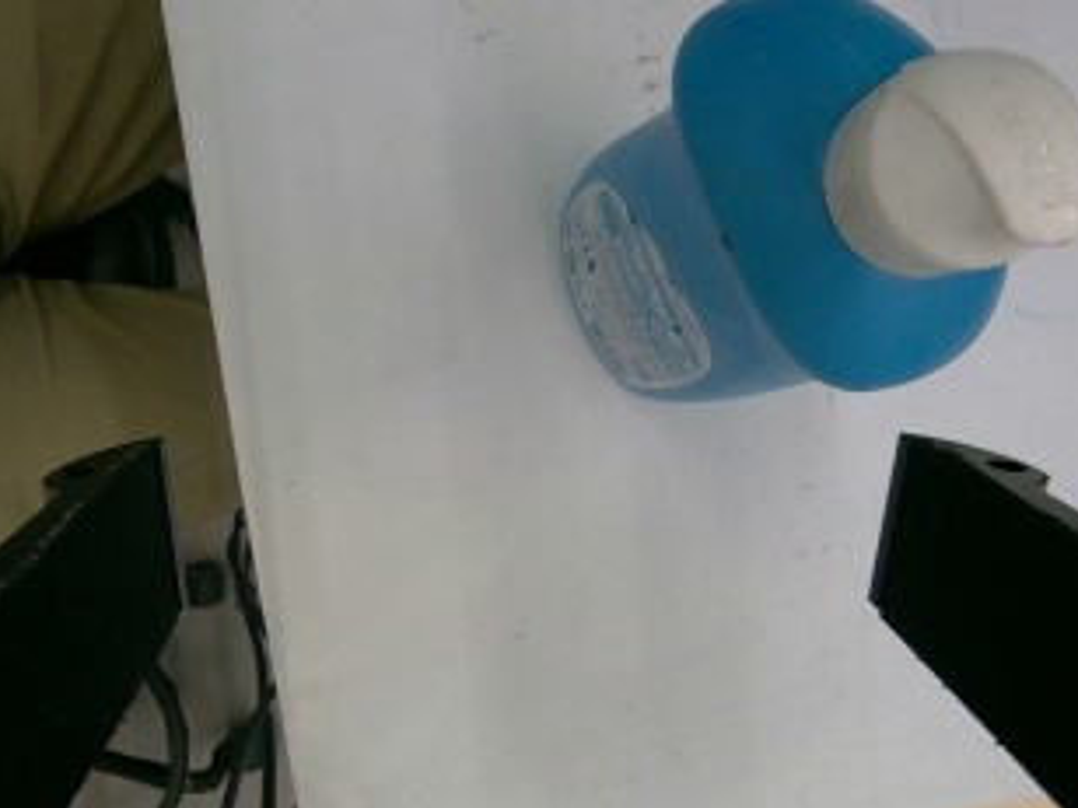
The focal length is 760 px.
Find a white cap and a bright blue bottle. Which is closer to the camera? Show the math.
White cap: pixel (967, 183), depth ≈ 10.7 cm
Bright blue bottle: pixel (729, 302), depth ≈ 16.0 cm
Depths: 10.7 < 16.0
Closer to the camera: white cap
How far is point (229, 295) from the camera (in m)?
0.296
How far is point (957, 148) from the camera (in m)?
0.106
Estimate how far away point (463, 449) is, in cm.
29.9
